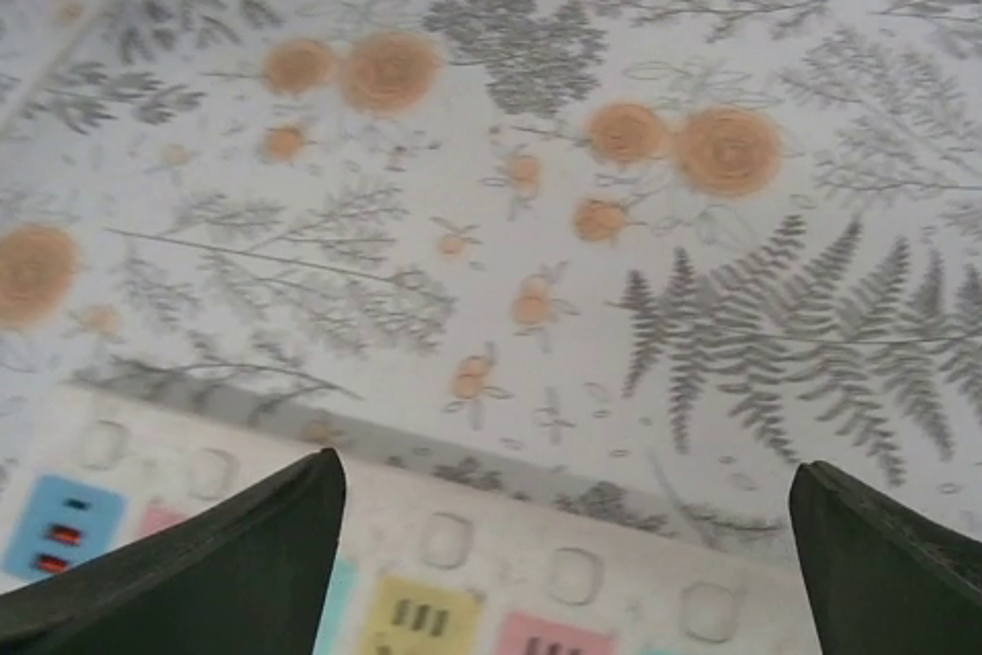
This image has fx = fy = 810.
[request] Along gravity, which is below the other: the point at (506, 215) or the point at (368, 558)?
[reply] The point at (506, 215).
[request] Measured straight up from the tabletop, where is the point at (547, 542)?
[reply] 1.2 inches.
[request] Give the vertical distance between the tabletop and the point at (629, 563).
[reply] 1.2 inches.
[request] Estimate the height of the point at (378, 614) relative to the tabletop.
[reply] 1.2 inches.
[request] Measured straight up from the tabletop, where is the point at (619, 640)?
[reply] 1.2 inches.
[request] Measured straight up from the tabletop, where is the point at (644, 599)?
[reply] 1.2 inches.
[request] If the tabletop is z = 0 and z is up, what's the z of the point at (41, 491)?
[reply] 1.2 inches.
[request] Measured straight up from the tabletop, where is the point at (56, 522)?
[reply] 1.2 inches.
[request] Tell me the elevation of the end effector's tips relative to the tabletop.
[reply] 5.2 inches.
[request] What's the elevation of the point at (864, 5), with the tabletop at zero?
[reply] 0.0 inches.
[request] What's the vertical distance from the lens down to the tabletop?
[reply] 11.0 inches.
